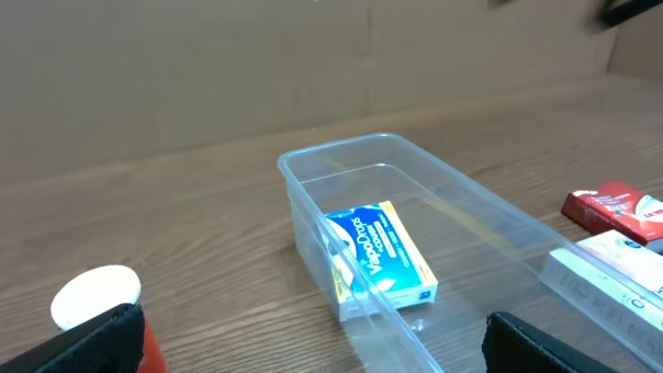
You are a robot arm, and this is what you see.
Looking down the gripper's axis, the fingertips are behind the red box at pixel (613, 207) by 25.2 cm.
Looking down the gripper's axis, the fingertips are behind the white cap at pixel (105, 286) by 5.1 cm.
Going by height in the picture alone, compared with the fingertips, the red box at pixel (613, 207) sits higher.
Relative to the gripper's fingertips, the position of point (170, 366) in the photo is lower.
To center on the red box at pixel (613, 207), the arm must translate right.
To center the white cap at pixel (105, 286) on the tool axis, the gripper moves 9.0 cm to the left and 3.1 cm down.
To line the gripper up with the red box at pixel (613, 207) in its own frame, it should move 30.8 cm to the right and 9.6 cm down.
